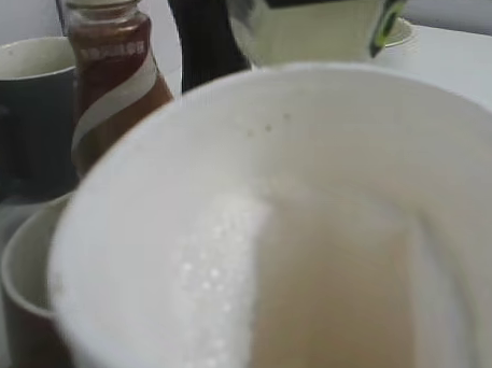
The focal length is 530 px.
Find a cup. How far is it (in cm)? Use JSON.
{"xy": [23, 80], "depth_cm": 31.3}
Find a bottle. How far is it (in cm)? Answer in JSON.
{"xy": [121, 87], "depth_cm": 24.5}
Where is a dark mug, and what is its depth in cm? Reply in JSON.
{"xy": [38, 351], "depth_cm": 16.1}
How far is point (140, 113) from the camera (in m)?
0.251
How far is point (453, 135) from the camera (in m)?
0.095
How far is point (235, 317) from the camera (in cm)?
9.9
